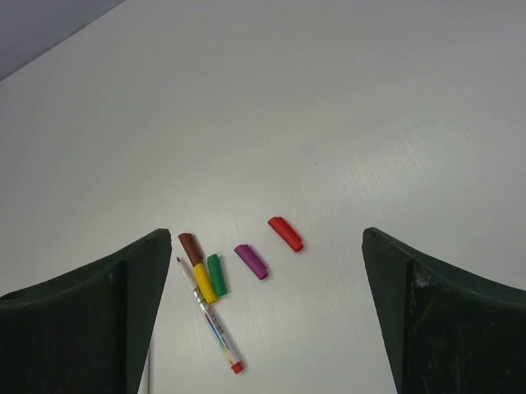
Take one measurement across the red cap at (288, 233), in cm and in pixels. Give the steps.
Actual size ≈ 4.2 cm
Endpoints: (273, 217), (302, 248)
Apparent size = √((302 - 273)² + (248 - 217)²) = 42 px
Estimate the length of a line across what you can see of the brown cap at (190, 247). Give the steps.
Actual size ≈ 3.7 cm
Endpoints: (183, 233), (198, 262)
Apparent size = √((198 - 183)² + (262 - 233)²) = 33 px
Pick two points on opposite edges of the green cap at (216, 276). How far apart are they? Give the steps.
Actual size ≈ 4.1 cm
Endpoints: (212, 255), (221, 295)
Apparent size = √((221 - 212)² + (295 - 255)²) = 41 px
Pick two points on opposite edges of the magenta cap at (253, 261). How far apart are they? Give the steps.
Actual size ≈ 4.2 cm
Endpoints: (239, 245), (266, 277)
Apparent size = √((266 - 239)² + (277 - 245)²) = 42 px
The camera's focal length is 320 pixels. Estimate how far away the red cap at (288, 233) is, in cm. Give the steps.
Depth = focal length · actual size / apparent size = 320 · 4.2 / 42 = 32.0 cm
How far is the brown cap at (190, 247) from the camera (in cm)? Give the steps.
Depth = focal length · actual size / apparent size = 320 · 3.7 / 33 = 35.9 cm
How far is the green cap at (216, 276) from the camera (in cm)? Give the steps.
Depth = focal length · actual size / apparent size = 320 · 4.1 / 41 = 32.0 cm
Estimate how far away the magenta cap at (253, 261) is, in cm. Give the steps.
Depth = focal length · actual size / apparent size = 320 · 4.2 / 42 = 32.0 cm
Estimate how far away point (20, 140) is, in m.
0.532
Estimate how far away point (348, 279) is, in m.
0.288
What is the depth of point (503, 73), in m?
0.283
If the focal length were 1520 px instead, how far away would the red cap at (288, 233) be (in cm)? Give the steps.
Depth = focal length · actual size / apparent size = 1520 · 4.2 / 42 = 152.0 cm
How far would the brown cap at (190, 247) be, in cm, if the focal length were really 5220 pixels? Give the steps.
Depth = focal length · actual size / apparent size = 5220 · 3.7 / 33 = 585.3 cm
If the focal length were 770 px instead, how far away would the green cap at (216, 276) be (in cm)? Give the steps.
Depth = focal length · actual size / apparent size = 770 · 4.1 / 41 = 77.0 cm
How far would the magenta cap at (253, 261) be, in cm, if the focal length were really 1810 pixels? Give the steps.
Depth = focal length · actual size / apparent size = 1810 · 4.2 / 42 = 181.0 cm
